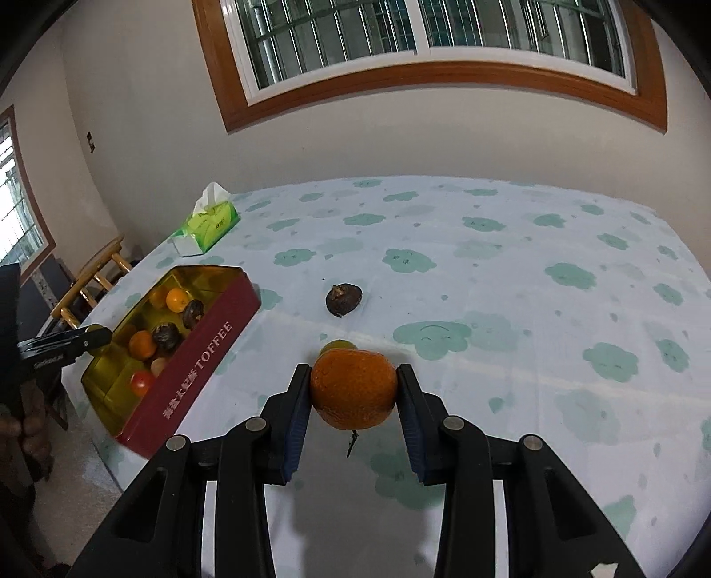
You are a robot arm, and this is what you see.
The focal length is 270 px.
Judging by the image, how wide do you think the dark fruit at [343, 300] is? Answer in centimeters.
About 3.1 centimeters, judging by the image.
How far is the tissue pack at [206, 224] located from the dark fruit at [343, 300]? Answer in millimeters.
Roughly 387 millimeters in a straight line.
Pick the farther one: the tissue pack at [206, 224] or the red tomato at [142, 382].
The tissue pack is the farther one.
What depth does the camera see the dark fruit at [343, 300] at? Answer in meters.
Somewhere near 0.267 meters.
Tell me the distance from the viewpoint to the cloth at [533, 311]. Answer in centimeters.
The cloth at [533, 311] sits about 22.6 centimeters away.
